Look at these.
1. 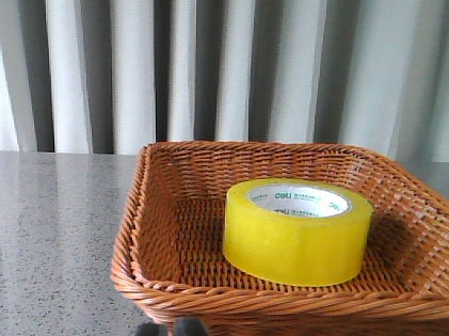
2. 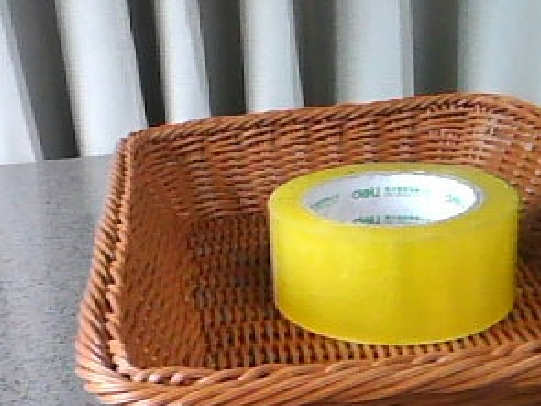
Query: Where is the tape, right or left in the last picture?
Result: right
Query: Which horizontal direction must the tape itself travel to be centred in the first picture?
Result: left
